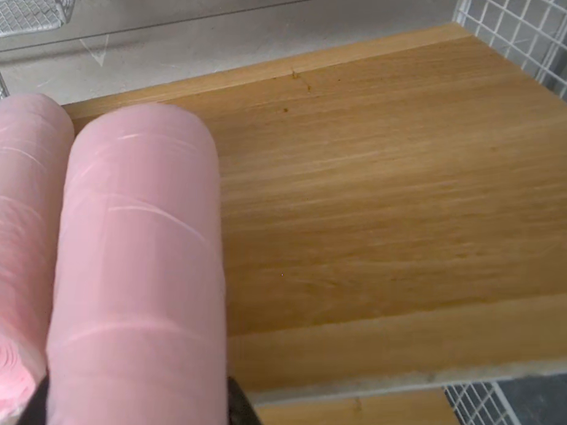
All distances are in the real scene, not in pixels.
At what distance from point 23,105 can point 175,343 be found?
0.513 feet

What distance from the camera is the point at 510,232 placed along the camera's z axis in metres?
0.193

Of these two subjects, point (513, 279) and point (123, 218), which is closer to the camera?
point (123, 218)

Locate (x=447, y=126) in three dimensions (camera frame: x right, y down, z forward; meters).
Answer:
(0.073, -0.040, 0.232)

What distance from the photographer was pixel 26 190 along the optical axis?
138mm

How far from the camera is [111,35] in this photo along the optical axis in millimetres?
357

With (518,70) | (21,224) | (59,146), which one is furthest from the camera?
(518,70)

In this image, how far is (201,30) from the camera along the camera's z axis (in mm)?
381

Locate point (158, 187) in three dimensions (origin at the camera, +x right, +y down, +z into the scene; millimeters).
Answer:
(-32, -6, 103)

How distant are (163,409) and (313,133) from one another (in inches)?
6.88

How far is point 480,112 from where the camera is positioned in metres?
0.239

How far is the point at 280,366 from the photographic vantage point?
0.153 meters

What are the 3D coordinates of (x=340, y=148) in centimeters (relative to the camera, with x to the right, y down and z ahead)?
(2.5, -3.0, 22.1)

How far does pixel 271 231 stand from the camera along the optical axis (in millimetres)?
188

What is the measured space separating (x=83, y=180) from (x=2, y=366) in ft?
0.229

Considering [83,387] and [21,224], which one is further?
[21,224]

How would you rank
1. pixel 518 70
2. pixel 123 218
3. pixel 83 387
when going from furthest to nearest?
pixel 518 70 → pixel 123 218 → pixel 83 387

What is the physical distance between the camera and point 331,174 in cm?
21.1

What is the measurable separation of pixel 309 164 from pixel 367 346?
8.4 centimetres

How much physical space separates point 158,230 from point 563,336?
0.445ft

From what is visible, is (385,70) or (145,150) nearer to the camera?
(145,150)

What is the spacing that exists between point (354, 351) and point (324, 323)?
0.039 feet

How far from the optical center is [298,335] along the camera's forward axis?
16.1cm
